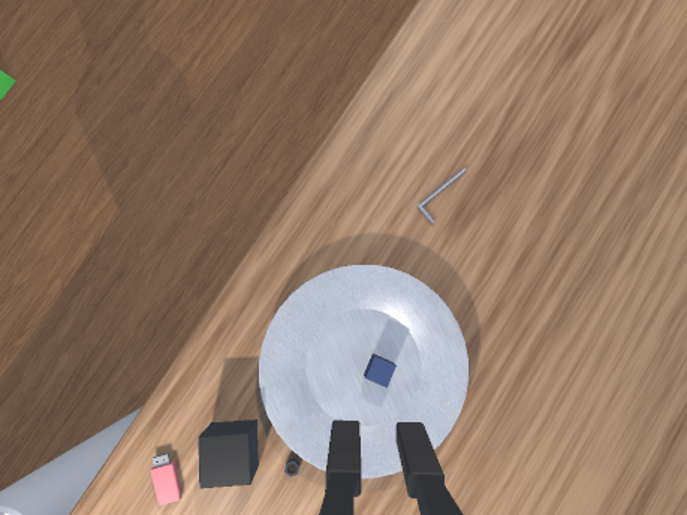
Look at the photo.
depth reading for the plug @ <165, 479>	40.4 centimetres
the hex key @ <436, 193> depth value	43.8 centimetres
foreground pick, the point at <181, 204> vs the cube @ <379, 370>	The cube @ <379, 370>
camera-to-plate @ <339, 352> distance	42.2 centimetres
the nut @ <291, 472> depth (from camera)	41.2 centimetres
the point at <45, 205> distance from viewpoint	117.7 centimetres
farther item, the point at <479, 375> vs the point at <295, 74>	The point at <295, 74>
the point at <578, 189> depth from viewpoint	44.6 centimetres
